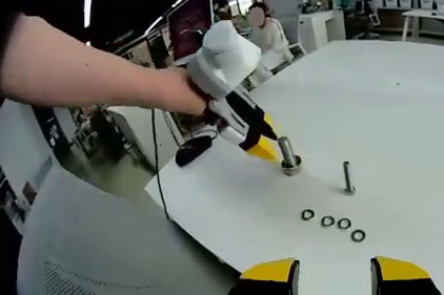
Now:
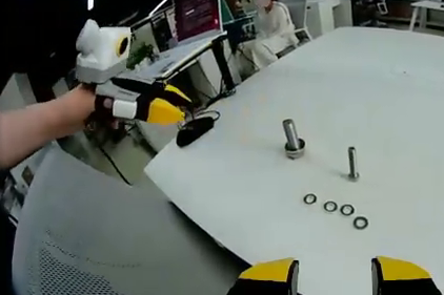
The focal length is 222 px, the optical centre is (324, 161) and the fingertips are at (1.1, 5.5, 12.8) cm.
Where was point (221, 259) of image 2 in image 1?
[223, 275]
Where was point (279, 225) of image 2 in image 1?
[278, 241]
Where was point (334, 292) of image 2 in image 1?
out of view
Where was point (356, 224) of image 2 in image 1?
[354, 237]
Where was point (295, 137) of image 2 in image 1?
[291, 153]
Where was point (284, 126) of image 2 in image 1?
[280, 143]
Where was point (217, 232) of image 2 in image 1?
[218, 249]
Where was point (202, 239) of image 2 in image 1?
[205, 257]
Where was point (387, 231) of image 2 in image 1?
[385, 242]
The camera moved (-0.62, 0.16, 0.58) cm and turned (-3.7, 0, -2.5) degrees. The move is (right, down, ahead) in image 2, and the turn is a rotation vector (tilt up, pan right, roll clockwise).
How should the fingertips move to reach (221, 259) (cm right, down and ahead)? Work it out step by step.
In image 1: (223, 275)
Lens distortion: too large to triangulate
Depth ≈ 26.7 cm
Right of the camera ≈ -14.5 cm
Down from the camera ≈ 14.0 cm
From the fingertips = (right, down, depth) - fingertips = (-14.5, 14.0, 26.7) - (1.1, 5.5, 12.8) = (-15.6, 8.5, 13.9) cm
Would the fingertips close on that exact spot? no
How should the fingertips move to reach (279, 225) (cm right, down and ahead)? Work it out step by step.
In image 1: (278, 241)
Lens distortion: small
Corrected for the turn = (278, 241) rotated by (3.7, 0, 2.5) degrees = (276, 223)
Parallax in x = 276 - 279 = -3 px, too small to triangulate
Depth ≈ 29.2 cm
Right of the camera ≈ -6.2 cm
Down from the camera ≈ 8.8 cm
From the fingertips = (right, down, depth) - fingertips = (-6.2, 8.8, 29.2) - (1.1, 5.5, 12.8) = (-7.3, 3.3, 16.4) cm
Would the fingertips close on that exact spot? no
